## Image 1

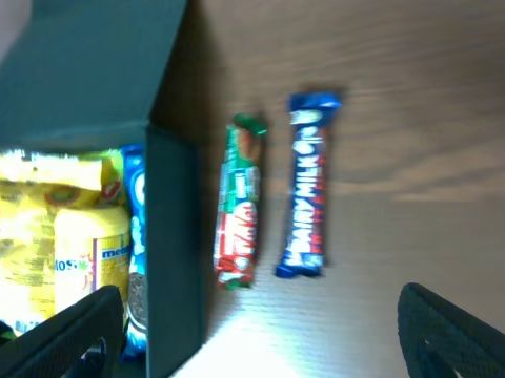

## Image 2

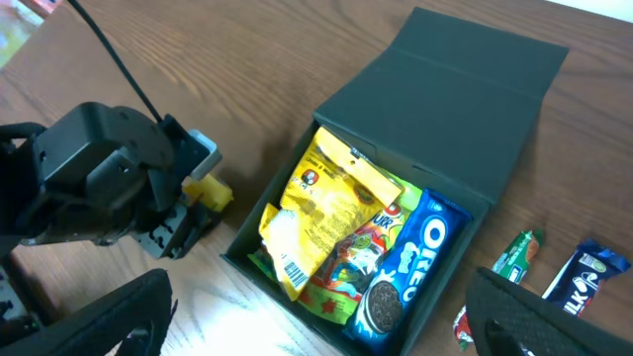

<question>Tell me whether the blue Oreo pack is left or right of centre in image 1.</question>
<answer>Left</answer>
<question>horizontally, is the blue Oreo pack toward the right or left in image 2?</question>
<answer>Right</answer>
